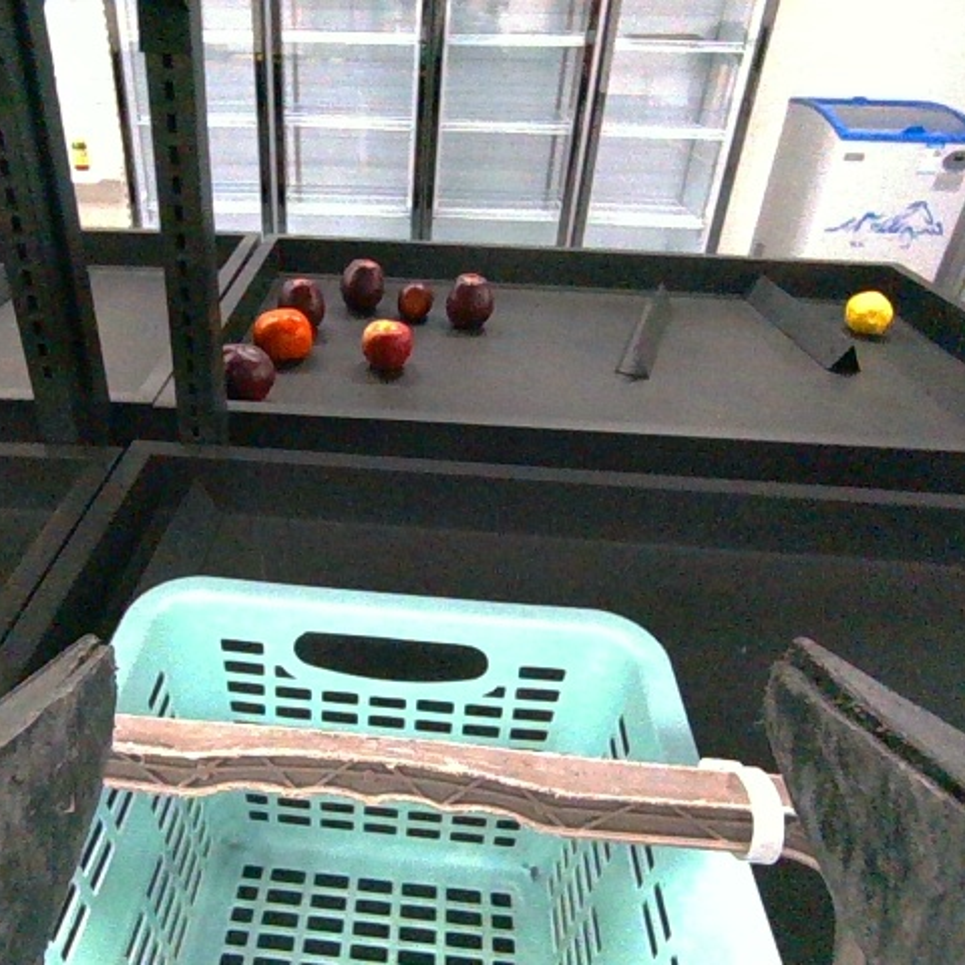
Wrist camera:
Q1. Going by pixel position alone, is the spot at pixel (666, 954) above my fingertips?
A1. No.

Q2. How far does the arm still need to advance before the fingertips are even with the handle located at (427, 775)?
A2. 69 millimeters in the pointing direction.

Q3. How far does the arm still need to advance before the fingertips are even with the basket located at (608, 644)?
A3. 247 millimeters in the pointing direction.

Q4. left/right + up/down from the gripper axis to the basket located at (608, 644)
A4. You'd move 120 millimeters right and 211 millimeters down.

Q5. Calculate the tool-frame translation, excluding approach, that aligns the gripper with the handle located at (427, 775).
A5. It's 8 millimeters right and 102 millimeters down in the gripper's frame.

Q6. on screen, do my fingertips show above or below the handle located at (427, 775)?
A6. In the frame, the fingertips are above the handle located at (427, 775).

